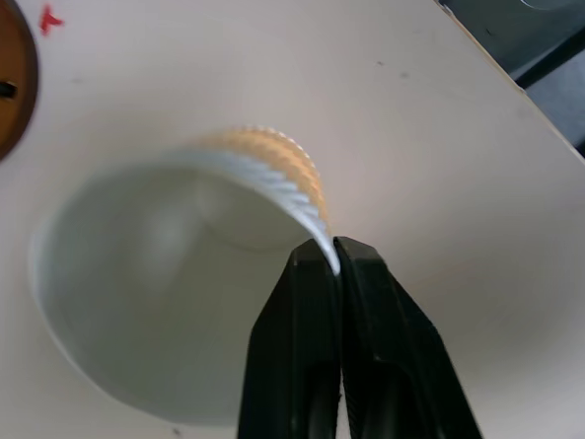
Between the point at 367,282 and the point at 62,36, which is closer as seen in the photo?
the point at 367,282

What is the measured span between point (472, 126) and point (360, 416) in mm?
148

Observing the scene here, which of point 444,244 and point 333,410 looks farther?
point 444,244

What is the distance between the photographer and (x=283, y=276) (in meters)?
0.073

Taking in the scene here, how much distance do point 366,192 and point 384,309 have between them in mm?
118

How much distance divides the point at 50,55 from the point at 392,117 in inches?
6.45

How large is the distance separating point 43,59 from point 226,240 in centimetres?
12.8

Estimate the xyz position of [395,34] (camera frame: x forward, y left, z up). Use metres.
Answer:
(0.171, -0.045, 0.082)

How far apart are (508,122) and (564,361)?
115mm

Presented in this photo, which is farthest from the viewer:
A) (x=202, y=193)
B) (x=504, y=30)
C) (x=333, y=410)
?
(x=504, y=30)

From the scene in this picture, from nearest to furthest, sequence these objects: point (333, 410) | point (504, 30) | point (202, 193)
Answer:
point (333, 410) < point (202, 193) < point (504, 30)

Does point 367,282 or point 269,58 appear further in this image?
point 269,58

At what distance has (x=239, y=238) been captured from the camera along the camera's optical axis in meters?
0.158

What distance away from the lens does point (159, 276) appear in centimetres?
11.9

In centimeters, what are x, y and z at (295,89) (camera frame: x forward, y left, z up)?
(17.6, -0.1, 5.9)

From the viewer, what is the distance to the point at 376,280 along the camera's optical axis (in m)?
0.071

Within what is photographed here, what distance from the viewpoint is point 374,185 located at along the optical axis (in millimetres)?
179

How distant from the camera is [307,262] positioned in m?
0.075

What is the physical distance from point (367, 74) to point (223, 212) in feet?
0.292

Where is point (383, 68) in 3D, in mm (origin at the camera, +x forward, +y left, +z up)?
(173, -40, 67)

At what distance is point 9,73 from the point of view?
17.7 cm

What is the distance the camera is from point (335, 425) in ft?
0.215

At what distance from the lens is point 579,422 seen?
18.5 cm
